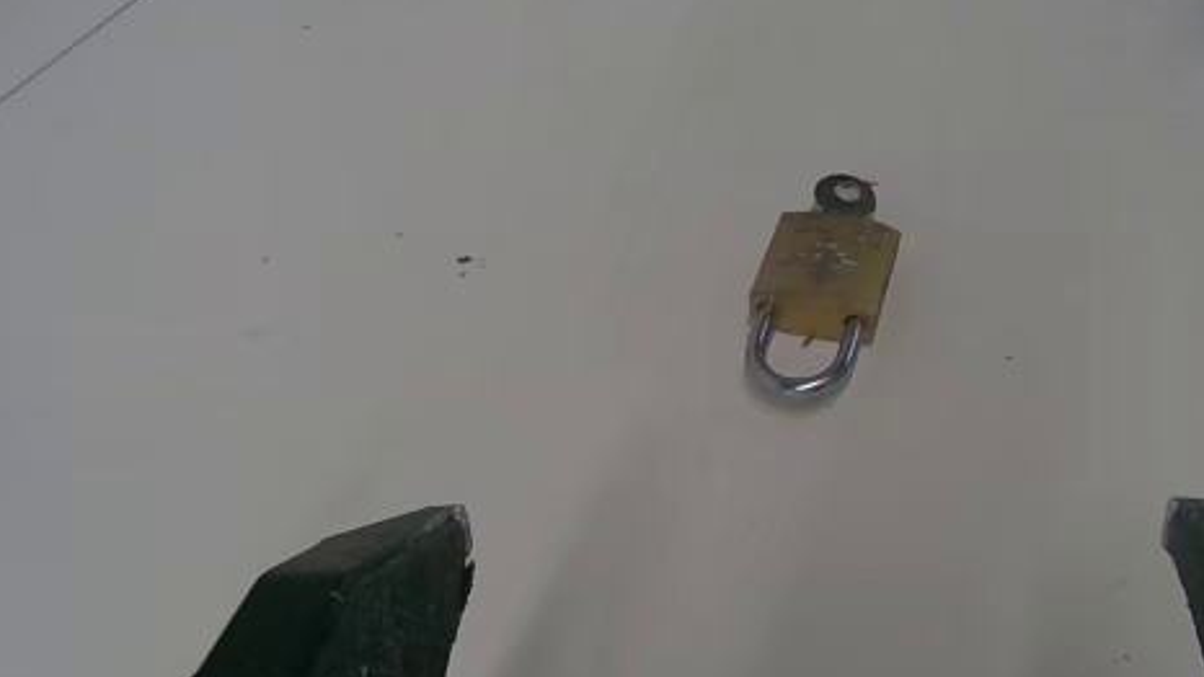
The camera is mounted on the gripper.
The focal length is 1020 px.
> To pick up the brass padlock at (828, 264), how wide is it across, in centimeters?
2.3 centimeters.
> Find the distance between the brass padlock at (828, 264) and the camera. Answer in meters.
0.182 meters.
